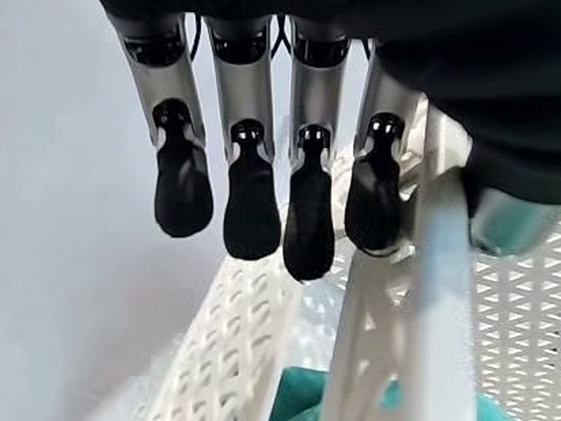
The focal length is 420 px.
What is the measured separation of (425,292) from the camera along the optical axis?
78 mm

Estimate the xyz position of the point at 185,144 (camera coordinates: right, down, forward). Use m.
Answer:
(-0.027, -0.019, 0.121)

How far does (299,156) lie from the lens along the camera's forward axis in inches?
4.90

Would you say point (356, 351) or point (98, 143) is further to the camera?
point (98, 143)

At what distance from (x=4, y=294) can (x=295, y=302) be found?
300 millimetres

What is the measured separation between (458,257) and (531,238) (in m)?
0.019

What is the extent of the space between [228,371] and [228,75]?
104 millimetres

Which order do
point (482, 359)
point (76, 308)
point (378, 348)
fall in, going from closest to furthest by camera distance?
point (378, 348), point (482, 359), point (76, 308)

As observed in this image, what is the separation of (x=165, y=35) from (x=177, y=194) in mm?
41

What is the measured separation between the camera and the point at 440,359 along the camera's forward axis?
0.072m

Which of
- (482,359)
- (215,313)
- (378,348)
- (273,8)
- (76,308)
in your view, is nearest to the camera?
(273,8)

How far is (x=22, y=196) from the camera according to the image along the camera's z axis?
14.29 inches

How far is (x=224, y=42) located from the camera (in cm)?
10.5

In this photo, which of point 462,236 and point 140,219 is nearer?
point 462,236

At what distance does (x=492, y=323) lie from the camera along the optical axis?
22.6 centimetres

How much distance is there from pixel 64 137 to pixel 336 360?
14.62 inches

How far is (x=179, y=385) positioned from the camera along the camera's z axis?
174mm

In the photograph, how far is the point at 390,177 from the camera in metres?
0.106

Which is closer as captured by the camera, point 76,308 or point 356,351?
point 356,351

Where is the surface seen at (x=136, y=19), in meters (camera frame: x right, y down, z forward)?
(-0.029, -0.039, 0.086)

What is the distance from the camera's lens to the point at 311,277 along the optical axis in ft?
0.385

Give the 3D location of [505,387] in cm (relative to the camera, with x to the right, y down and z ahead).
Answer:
(13.9, 10.9, 25.6)
